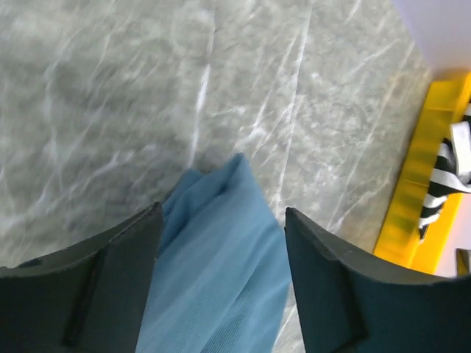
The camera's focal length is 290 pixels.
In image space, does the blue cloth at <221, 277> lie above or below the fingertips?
Below

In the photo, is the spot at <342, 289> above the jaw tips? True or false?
False

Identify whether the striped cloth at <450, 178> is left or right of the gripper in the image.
Right

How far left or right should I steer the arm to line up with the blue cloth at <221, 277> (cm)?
Left: 0.4 cm

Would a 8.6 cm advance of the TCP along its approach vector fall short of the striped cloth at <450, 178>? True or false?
True

